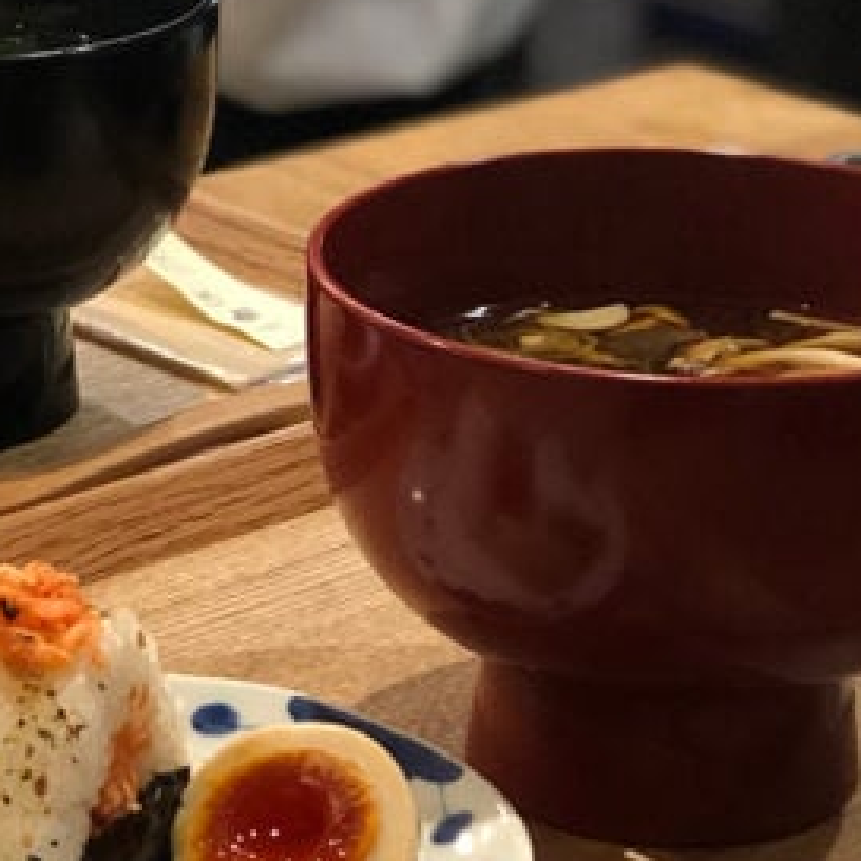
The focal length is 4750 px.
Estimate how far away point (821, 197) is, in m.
0.896
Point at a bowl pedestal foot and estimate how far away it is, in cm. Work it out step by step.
Pixel: (666, 754)
Opposite edges: (466, 745), (856, 767)
Apparent span = √((856 − 466)² + (767 − 745)²) = 391 px
Actual span ≈ 7.0 cm
Distance = focal length × actual span / apparent span = 4750 × 7.0 / 391 = 85.0 cm
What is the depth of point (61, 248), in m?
0.997
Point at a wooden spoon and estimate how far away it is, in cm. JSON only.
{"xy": [20, 489], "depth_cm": 99.9}
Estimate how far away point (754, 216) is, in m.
0.901
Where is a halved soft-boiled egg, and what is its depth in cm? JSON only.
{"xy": [295, 834], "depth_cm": 81.2}
